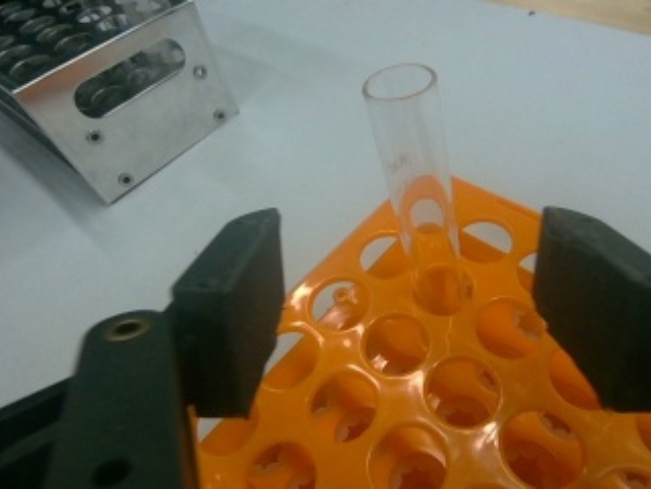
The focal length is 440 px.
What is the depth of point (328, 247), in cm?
21.4
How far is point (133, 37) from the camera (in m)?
0.228
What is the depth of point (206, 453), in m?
0.114
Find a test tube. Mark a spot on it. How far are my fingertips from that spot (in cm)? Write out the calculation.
Where the fingertips would meet: at (412, 270), depth ≈ 11.2 cm
Test tube: at (401, 88), depth ≈ 9.1 cm
Forward = object depth - fingertip depth = 9.1 - 11.2 = -2.1 cm
Right of the fingertips ≈ -0.4 cm
Down from the fingertips ≈ -3.9 cm
Total distance = √(forward² + right² + down²) = √((-2.1)² + (-0.4)² + (-3.9)²) = 4.4 cm
